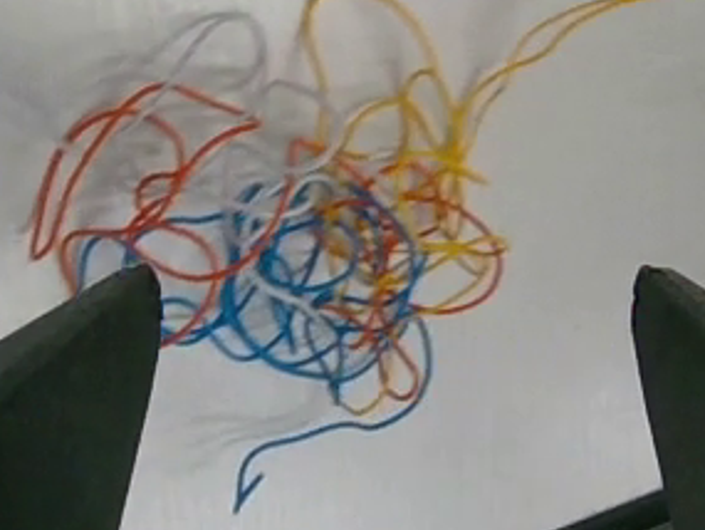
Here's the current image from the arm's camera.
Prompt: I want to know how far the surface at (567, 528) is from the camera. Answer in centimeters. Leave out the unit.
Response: 41.2

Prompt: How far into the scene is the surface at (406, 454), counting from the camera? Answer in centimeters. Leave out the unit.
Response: 36.0

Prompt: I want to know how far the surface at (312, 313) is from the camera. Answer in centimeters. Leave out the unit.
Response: 32.2

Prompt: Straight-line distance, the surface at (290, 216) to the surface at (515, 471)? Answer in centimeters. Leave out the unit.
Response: 15.1

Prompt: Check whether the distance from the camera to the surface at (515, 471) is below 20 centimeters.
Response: no

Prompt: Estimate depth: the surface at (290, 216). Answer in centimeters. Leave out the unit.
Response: 30.6

